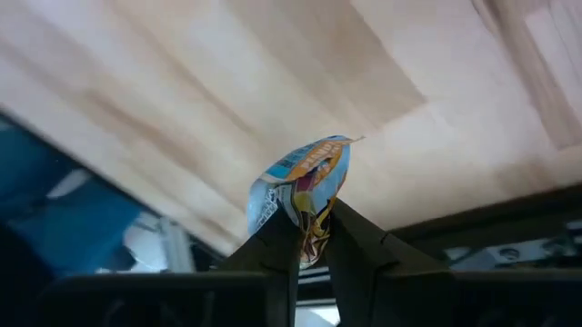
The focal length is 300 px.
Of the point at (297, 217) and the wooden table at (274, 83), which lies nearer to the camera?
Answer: The point at (297, 217).
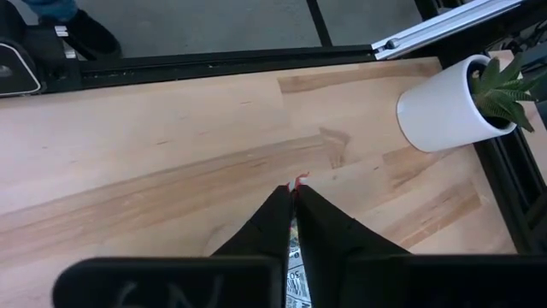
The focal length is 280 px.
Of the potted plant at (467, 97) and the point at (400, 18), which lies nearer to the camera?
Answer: The potted plant at (467, 97).
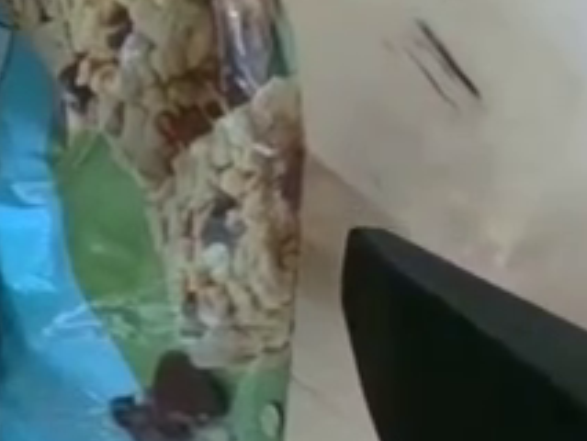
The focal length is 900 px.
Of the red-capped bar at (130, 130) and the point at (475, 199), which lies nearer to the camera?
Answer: The red-capped bar at (130, 130).
